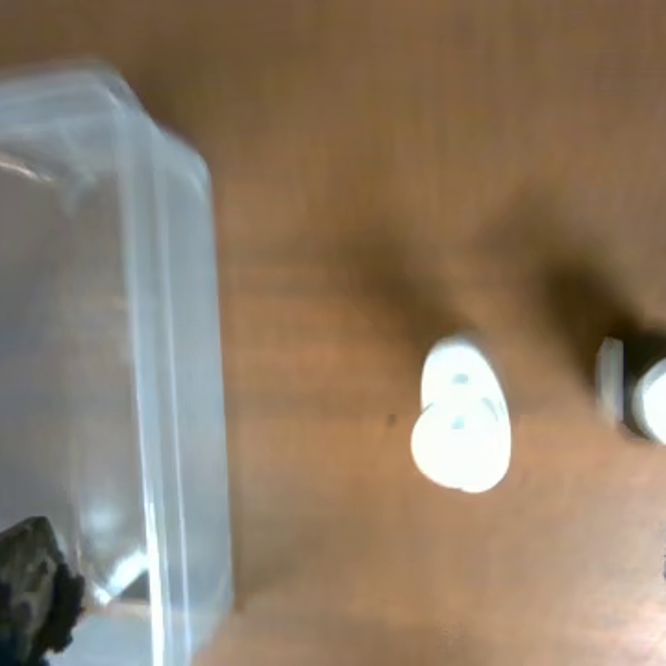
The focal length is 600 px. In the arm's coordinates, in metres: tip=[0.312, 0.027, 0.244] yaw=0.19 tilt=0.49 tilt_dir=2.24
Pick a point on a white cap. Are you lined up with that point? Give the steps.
White cap: pixel (463, 426)
Where the gripper would land: (422, 435)
Offset right in the picture ≈ 0.014 m
Offset up in the picture ≈ 0.003 m
Picture right, in the arm's axes = (cos(yaw), sin(yaw)) = (cos(0.19), sin(0.19)) = (0.982, 0.189)
Picture up, in the arm's axes = (-sin(yaw), cos(yaw)) = (-0.189, 0.982)
Move = offset right × picture right + offset up × picture up = 0.014 × (0.982, 0.189) + 0.003 × (-0.189, 0.982) = (0.013, 0.006) m
New position = tip + move = (0.312, 0.027) + (0.013, 0.006) = (0.325, 0.033) m
Distance to move = √(0.013² + 0.006²) = 0.014 m
Lined up (within 0.02 m)? 0.014 < 0.02, so yes
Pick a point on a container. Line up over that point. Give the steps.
Container: pixel (60, 191)
Where the gripper would land: (422, 435)
Offset right in the picture ≈ -0.260 m
Offset up in the picture ≈ 0.129 m
Picture right, in the arm's axes = (cos(yaw), sin(yaw)) = (cos(0.19), sin(0.19)) = (0.982, 0.189)
Picture up, in the arm's axes = (-sin(yaw), cos(yaw)) = (-0.189, 0.982)
Move = offset right × picture right + offset up × picture up = -0.260 × (0.982, 0.189) + 0.129 × (-0.189, 0.982) = (-0.280, 0.078) m
New position = tip + move = (0.312, 0.027) + (-0.280, 0.078) = (0.032, 0.105) m
Distance to move = √((-0.280)² + 0.078²) = 0.291 m
Lined up before moving (within 0.02 m)? 0.291 ≥ 0.02, so no
